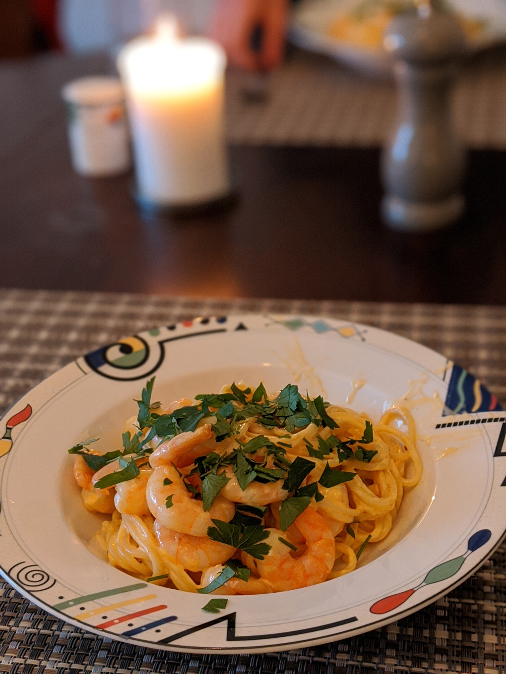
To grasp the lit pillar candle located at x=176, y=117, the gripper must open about eight centimetres.
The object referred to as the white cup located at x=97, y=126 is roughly nine centimetres long.
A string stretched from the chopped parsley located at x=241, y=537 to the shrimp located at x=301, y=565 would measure three centimetres.
